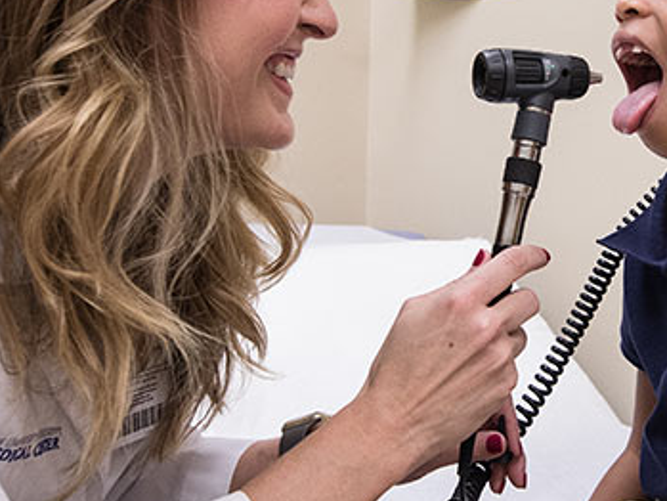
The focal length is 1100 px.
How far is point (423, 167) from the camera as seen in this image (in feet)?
7.08

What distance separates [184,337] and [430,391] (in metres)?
0.21

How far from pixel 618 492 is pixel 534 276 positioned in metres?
0.84

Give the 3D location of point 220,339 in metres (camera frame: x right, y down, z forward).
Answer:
(-0.11, 0.08, 1.03)

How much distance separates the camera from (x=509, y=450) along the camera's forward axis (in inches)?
35.7

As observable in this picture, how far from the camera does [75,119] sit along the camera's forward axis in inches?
29.2

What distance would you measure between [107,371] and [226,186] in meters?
0.28

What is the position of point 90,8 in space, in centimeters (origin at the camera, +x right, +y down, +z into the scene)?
(-17, -17, 78)

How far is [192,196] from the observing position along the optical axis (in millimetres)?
982

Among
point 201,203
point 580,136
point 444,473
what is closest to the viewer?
point 201,203

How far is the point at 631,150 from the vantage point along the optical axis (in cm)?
163

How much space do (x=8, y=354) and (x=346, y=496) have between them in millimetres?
245

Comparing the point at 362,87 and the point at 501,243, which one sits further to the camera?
the point at 362,87

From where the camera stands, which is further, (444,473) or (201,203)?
(444,473)

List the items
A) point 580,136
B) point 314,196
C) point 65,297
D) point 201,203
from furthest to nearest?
point 314,196, point 580,136, point 201,203, point 65,297

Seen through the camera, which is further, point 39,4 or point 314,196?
point 314,196

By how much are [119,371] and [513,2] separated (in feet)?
4.32

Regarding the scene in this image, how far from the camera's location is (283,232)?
1.10m

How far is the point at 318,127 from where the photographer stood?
7.45ft

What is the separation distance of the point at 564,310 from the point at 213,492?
897mm

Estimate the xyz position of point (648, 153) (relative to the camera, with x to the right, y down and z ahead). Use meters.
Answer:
(0.46, -0.14, 1.60)

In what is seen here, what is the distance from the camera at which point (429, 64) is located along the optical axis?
214cm

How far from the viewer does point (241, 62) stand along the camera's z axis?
875 millimetres
